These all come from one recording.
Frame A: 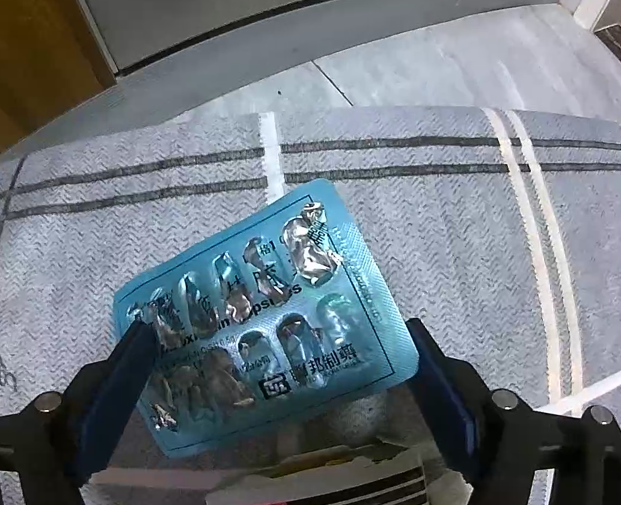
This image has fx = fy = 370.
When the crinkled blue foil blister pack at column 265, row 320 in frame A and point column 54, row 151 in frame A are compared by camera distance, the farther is point column 54, row 151 in frame A.
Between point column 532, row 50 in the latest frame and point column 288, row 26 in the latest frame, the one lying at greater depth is point column 532, row 50 in the latest frame.
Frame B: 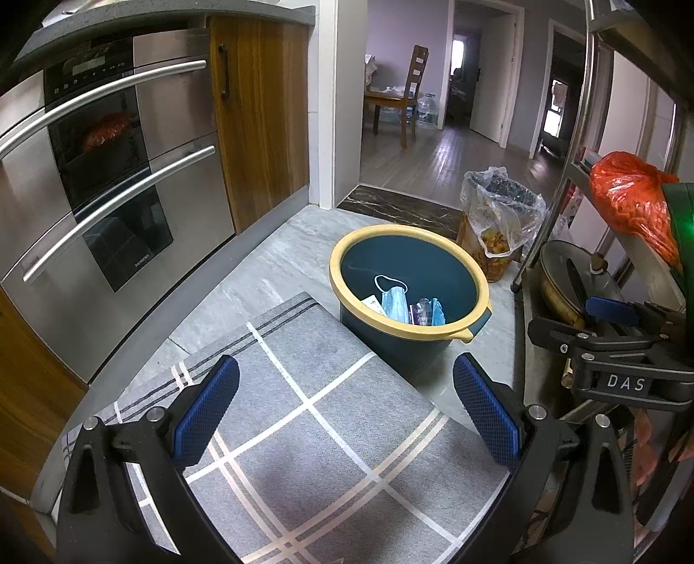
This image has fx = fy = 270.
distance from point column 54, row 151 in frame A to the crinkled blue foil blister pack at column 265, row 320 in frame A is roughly 14.3 centimeters
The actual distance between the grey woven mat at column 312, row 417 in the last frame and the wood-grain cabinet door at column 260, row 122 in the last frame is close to 75.0 centimeters.
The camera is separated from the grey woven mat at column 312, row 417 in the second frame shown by 27.7 centimeters.
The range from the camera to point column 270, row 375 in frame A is 10.0 centimeters.
